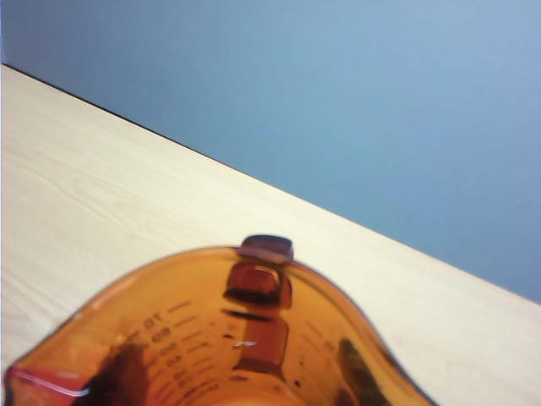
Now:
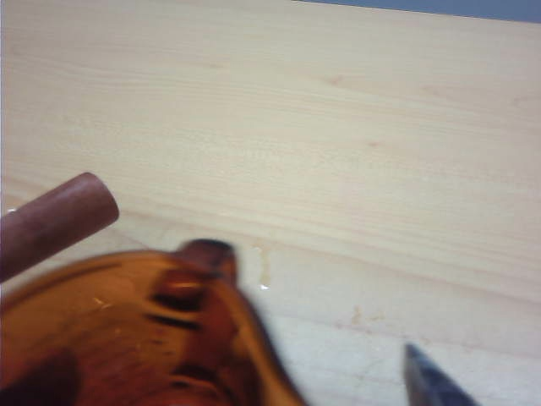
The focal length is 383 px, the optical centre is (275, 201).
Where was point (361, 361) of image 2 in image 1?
out of view
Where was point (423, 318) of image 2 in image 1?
out of view
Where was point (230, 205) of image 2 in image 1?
out of view
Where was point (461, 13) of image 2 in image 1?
[443, 260]
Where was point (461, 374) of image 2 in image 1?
out of view
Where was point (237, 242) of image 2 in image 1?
out of view
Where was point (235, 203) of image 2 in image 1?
out of view
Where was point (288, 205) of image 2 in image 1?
out of view
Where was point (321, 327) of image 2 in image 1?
out of view
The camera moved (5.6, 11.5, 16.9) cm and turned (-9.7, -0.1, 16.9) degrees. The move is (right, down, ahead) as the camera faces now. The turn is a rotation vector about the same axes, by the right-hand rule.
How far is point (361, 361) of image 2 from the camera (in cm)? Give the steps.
Match in image 1: out of view, so can't triangulate
Estimated depth: about 12.8 cm
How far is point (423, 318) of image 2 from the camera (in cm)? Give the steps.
Match in image 1: out of view, so can't triangulate
Estimated depth: about 14.1 cm
